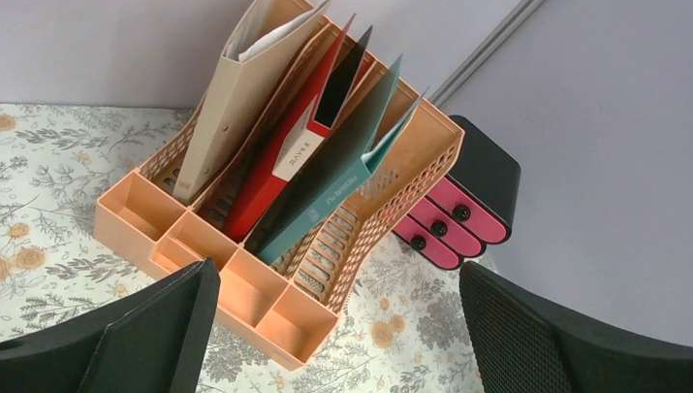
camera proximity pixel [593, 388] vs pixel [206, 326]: pixel [593, 388]
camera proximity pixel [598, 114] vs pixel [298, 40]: pixel [298, 40]
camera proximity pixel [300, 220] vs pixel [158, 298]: pixel [158, 298]
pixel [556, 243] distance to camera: 89.6 cm
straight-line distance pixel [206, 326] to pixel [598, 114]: 88.0 cm
